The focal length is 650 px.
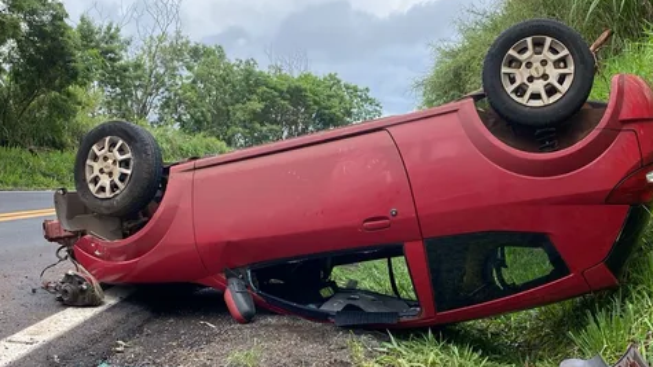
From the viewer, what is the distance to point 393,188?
313cm

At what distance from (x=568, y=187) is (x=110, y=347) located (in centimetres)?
230

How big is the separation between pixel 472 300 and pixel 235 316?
4.11ft

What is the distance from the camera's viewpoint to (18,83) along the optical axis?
18.2 meters

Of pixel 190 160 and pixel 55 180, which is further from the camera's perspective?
pixel 55 180

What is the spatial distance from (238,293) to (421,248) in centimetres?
106

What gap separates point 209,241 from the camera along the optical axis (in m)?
3.57

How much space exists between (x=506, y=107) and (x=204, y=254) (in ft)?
5.86

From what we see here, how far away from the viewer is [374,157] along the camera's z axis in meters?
3.22

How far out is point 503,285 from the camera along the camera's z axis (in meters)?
3.14

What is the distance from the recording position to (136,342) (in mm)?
3317

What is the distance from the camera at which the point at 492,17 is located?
8.82 m

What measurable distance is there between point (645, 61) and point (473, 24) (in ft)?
16.7

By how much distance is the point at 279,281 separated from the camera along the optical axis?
12.7 feet

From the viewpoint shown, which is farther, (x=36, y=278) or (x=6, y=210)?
(x=6, y=210)

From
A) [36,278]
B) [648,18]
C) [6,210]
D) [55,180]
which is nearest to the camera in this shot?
[36,278]

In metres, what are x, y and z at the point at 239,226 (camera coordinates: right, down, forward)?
(-0.46, 0.23, 3.49)

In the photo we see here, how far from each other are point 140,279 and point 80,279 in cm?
37

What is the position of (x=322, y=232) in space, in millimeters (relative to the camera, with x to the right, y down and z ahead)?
(-19, 250, 3272)

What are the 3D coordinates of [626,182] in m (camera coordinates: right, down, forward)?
(1.33, -0.01, 2.83)

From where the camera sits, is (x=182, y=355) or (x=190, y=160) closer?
(x=182, y=355)

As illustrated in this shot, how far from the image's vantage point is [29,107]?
1904 cm

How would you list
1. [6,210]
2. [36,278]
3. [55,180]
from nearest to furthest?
[36,278] → [6,210] → [55,180]
